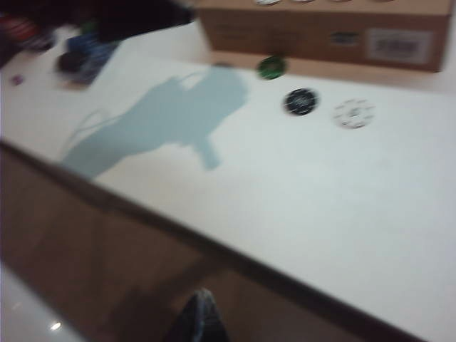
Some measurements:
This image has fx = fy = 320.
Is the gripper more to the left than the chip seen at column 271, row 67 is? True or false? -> true
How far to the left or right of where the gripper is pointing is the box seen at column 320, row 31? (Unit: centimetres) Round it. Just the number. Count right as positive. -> 10
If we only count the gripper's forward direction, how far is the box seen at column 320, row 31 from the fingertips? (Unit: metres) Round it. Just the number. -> 0.33
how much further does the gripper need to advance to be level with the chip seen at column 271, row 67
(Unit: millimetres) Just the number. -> 360
